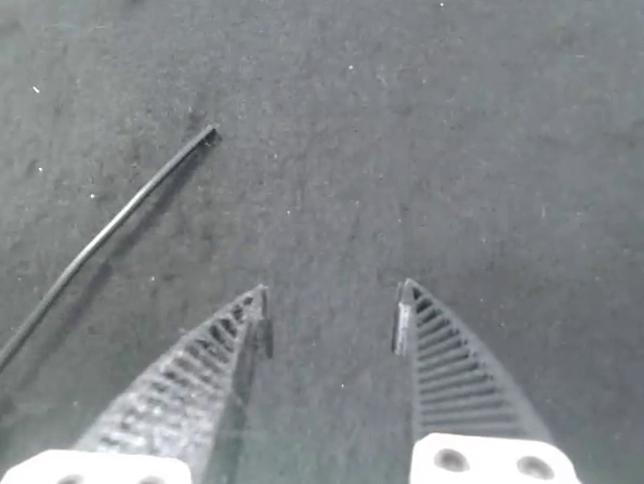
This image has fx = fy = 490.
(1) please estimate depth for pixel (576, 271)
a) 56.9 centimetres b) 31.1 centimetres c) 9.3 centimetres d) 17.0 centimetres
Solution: d
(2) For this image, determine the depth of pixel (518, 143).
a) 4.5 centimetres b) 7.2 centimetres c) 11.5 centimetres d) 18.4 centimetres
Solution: d
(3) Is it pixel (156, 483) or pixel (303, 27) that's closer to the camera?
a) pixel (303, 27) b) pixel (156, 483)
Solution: b
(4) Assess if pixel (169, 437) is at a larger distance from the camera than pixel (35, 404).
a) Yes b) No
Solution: b
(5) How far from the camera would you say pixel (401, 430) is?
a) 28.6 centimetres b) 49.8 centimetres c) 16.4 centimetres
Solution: c
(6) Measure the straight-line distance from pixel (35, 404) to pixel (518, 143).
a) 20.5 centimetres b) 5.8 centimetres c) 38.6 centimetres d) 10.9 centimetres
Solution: a
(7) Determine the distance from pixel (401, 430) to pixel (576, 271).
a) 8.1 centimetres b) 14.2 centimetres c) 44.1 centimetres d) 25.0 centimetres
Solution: a
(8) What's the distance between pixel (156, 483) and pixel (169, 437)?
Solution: 0.9 centimetres
